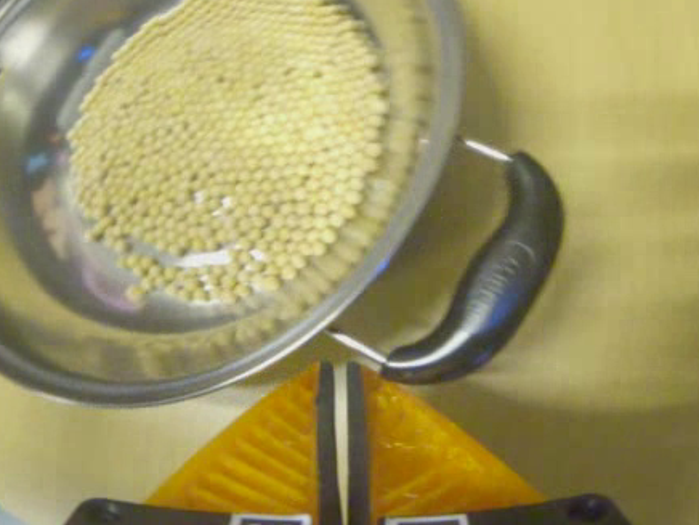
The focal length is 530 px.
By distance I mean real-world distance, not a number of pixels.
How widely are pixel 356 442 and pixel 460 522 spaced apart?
0.039 meters

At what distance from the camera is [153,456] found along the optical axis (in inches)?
8.43

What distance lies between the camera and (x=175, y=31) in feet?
0.793

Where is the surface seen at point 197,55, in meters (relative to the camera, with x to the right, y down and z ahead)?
(-0.080, -0.119, 0.238)

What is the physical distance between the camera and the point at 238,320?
0.667ft

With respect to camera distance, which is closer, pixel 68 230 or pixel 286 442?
pixel 286 442

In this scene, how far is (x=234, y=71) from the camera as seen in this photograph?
0.763ft

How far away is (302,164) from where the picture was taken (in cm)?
21.7

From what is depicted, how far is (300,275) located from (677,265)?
0.514 ft

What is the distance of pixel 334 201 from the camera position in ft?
0.685

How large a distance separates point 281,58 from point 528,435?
21.9cm

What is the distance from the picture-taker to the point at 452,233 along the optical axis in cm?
21.1

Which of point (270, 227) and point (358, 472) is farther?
point (270, 227)

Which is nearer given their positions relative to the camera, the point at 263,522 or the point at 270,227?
the point at 263,522

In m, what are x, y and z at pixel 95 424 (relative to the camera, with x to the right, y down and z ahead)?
(-0.123, 0.098, 0.224)

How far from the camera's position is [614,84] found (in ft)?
0.681

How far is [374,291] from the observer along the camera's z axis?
21.3cm

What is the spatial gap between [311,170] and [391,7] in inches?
3.42

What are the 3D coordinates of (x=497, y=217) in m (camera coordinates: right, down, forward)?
(0.062, -0.020, 0.207)

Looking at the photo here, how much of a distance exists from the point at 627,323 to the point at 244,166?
0.595 ft

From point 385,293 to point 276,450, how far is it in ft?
0.377

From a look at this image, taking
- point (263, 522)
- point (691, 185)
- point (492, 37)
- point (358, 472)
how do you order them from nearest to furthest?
point (263, 522) < point (358, 472) < point (691, 185) < point (492, 37)

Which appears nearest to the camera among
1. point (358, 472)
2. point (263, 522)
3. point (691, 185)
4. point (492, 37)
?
point (263, 522)
